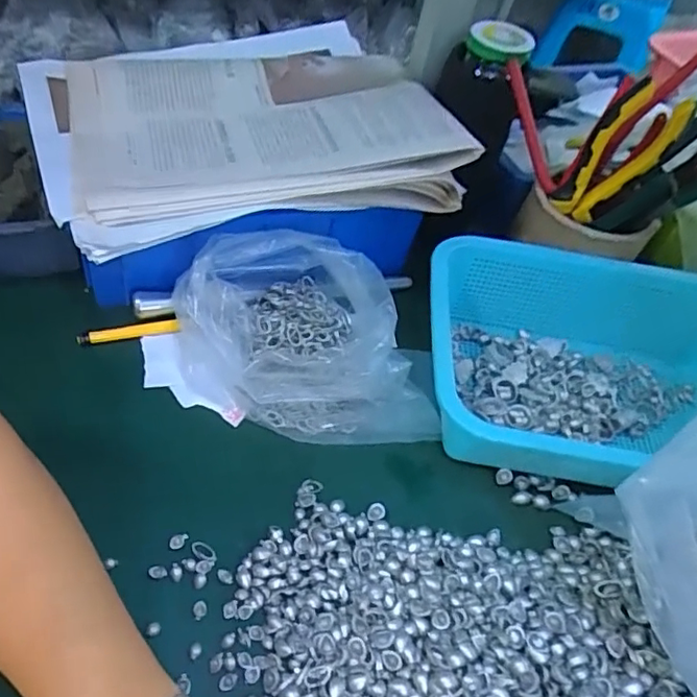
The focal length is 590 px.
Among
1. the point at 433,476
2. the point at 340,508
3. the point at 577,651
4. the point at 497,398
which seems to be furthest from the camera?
the point at 497,398

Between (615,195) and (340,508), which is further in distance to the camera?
(615,195)

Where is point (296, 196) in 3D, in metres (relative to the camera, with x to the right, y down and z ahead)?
(-0.039, -0.102, 0.428)

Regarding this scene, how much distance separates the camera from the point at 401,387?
454 millimetres

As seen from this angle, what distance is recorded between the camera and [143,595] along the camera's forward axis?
12.53 inches

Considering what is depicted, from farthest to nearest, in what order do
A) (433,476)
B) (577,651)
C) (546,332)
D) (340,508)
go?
1. (546,332)
2. (433,476)
3. (340,508)
4. (577,651)

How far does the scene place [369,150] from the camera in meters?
0.439

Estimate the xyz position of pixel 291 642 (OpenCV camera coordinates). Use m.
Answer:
(-0.032, 0.167, 0.316)

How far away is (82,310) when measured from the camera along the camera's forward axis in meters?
0.476

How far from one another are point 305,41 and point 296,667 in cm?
51.0

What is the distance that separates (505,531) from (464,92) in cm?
34.0

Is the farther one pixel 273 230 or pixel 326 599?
pixel 273 230

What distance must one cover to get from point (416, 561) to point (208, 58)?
44.6cm

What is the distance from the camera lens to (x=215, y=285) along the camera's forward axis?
421 mm

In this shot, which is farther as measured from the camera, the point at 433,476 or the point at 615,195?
the point at 615,195

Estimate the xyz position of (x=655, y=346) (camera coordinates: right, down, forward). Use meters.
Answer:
(0.233, 0.004, 0.508)

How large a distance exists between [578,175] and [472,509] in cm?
24.9

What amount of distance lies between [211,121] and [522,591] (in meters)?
0.410

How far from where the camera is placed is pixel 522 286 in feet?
1.642

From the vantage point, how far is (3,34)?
7.178ft

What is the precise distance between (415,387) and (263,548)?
0.567ft

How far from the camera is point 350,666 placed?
0.312 meters

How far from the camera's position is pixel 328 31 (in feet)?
1.868
